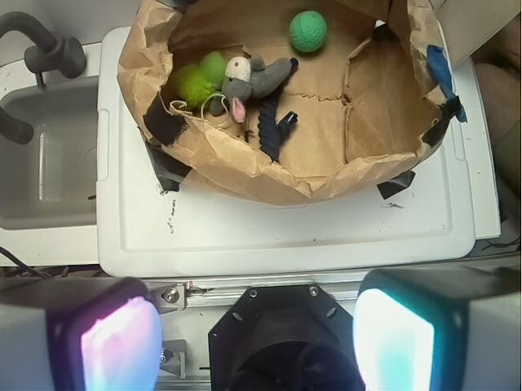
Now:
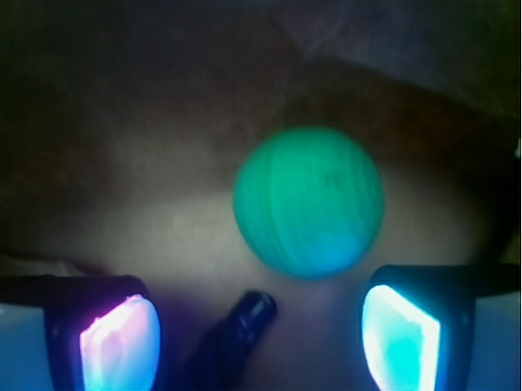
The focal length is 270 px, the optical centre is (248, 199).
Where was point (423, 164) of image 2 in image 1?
[345, 30]
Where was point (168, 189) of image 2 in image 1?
[265, 34]
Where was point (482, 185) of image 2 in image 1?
[365, 37]
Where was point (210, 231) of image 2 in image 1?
[278, 47]
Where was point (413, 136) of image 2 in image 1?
[341, 20]
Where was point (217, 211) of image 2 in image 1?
[280, 41]
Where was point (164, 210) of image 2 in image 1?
[263, 40]
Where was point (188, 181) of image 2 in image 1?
[272, 31]
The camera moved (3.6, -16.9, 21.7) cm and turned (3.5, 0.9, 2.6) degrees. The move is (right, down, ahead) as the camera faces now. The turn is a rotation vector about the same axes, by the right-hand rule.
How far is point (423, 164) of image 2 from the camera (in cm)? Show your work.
Same point in image 1: (345, 30)
Lens distortion: too large to triangulate
Depth by eye ≈ 9.5 cm
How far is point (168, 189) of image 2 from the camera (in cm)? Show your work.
Same point in image 1: (265, 34)
Lens distortion: too large to triangulate
Depth by eye ≈ 9.6 cm
